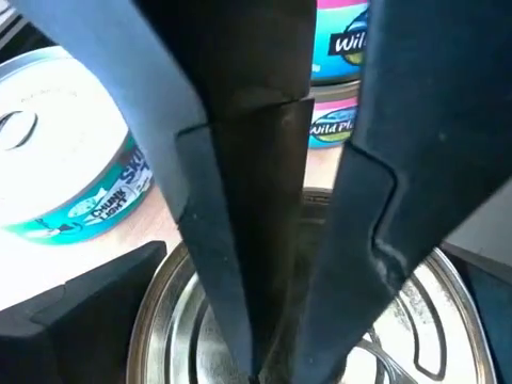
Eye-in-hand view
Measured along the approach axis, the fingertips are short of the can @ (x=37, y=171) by 0.031 m.
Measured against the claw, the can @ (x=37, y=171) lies left.
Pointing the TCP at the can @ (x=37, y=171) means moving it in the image up.
